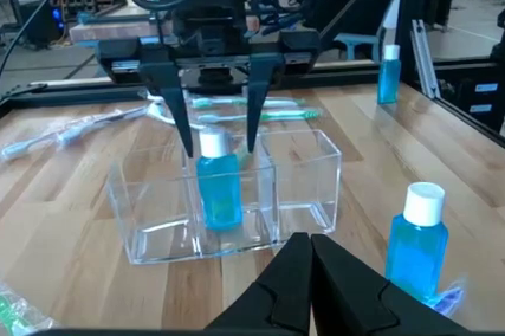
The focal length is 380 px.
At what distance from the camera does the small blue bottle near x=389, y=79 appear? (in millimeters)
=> The camera is 717 millimeters from the small blue bottle near x=389, y=79.
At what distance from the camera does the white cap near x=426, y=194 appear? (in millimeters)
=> The camera is 246 millimeters from the white cap near x=426, y=194.
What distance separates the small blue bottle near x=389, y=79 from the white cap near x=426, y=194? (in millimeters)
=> About 529 millimeters, straight-line.
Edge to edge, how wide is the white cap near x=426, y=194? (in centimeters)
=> Probably around 2.2 centimeters.
